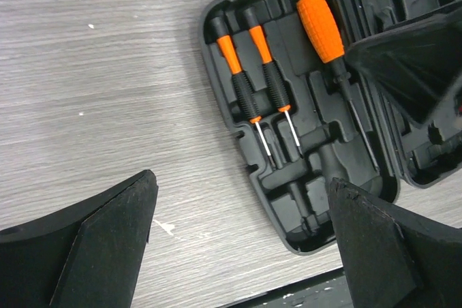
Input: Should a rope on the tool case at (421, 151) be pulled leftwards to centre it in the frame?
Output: yes
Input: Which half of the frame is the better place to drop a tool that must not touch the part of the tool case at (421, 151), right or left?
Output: left
